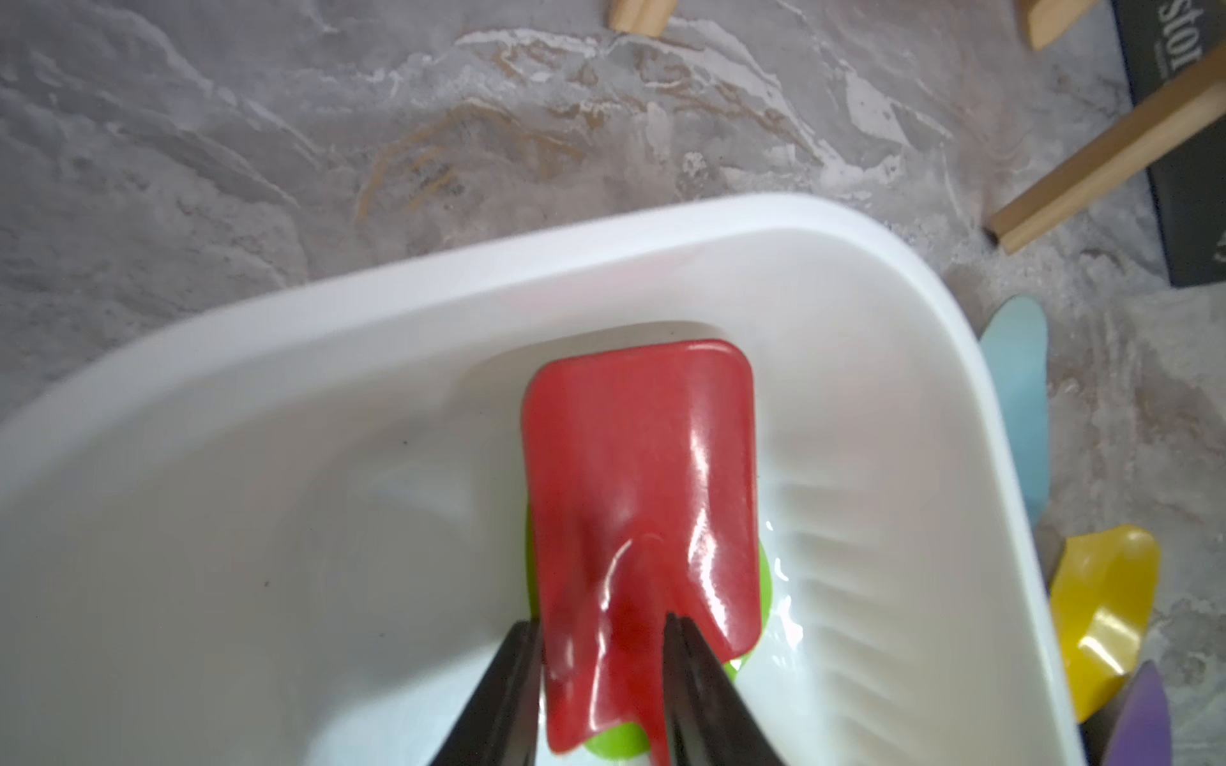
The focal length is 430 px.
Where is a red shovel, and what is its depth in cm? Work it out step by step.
Location: (636, 419)
Opposite edges: (536, 562), (757, 549)
Apparent span = √((757 − 536)² + (562 − 549)²) = 221 px
Physical span ≈ 5.3 cm
Distance from the camera = focal length × physical span ÷ apparent span = 430 × 5.3 ÷ 221 = 10.3 cm
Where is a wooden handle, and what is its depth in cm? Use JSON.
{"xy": [1057, 200], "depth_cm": 16.1}
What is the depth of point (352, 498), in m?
0.103
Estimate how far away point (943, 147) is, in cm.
17.9
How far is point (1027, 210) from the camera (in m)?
0.170
